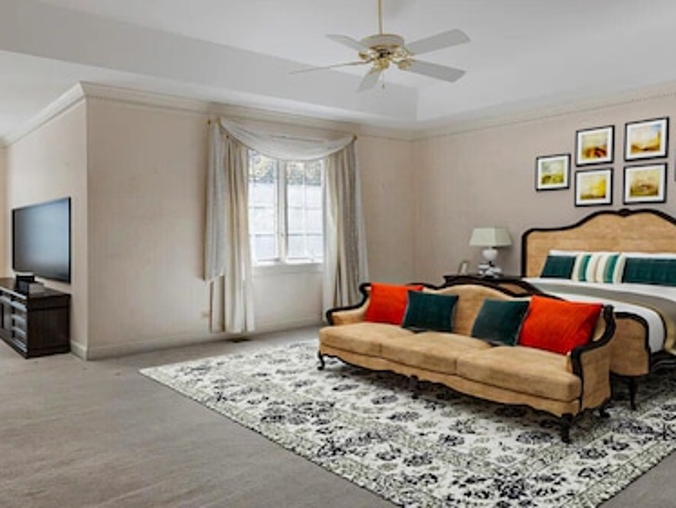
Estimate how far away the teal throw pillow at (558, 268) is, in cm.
631.1
